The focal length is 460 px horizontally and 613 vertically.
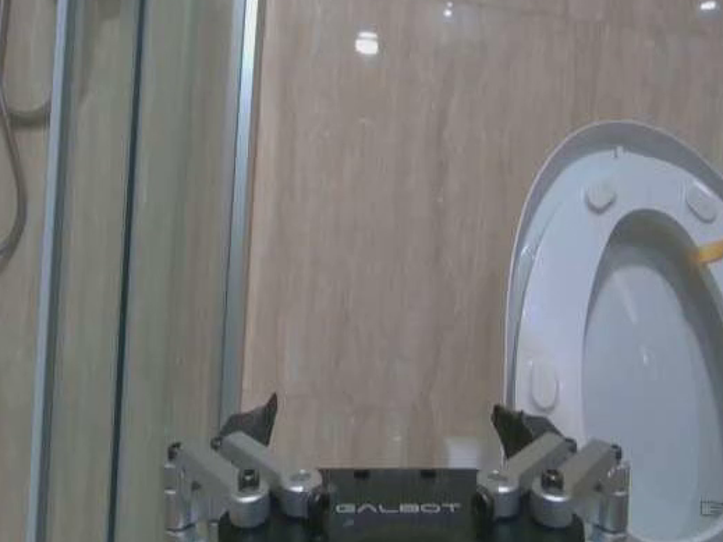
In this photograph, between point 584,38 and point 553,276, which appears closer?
point 553,276

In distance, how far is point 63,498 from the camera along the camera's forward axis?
38.0cm

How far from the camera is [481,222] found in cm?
86.4

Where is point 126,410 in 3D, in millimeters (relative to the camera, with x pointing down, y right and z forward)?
(100, -227, 435)

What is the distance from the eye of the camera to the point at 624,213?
0.572m

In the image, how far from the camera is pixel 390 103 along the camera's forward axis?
0.861 metres

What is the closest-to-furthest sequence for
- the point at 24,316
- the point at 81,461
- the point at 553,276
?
the point at 81,461 < the point at 553,276 < the point at 24,316

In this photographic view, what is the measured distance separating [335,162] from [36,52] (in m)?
0.534

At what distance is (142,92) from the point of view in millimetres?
467

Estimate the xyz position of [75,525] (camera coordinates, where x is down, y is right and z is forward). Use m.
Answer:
(0.166, -0.248, 0.393)

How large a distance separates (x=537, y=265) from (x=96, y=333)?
48.5 cm

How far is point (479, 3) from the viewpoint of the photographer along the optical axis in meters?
0.867

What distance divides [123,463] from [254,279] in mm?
422

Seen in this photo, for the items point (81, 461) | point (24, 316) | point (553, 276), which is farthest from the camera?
point (24, 316)

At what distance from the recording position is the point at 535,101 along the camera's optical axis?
86.5 centimetres

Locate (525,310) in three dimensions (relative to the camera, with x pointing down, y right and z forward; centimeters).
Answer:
(3.5, 19.9, 54.9)

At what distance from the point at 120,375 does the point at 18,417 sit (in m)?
0.518

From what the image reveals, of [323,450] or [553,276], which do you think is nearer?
[553,276]

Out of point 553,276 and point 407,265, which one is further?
point 407,265

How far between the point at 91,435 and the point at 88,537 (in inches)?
2.67

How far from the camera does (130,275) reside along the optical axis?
0.448 meters

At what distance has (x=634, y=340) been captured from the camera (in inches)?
23.23

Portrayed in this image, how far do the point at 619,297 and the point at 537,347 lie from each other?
0.500 feet
